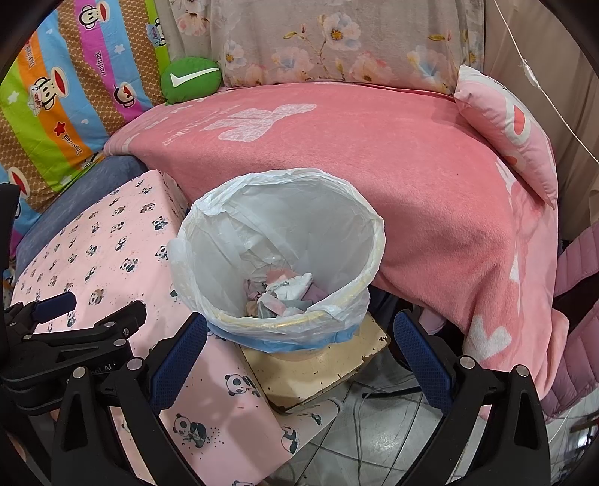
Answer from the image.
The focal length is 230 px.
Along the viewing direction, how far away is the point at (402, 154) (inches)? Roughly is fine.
Depth: 13in.
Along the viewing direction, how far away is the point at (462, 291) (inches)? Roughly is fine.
Depth: 10in.
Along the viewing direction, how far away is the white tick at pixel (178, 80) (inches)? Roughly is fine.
Depth: 33in.
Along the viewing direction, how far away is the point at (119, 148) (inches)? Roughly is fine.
Depth: 26in.
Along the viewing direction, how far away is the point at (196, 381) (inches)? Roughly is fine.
Depth: 7in.
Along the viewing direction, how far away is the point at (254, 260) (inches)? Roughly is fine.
Depth: 17in.
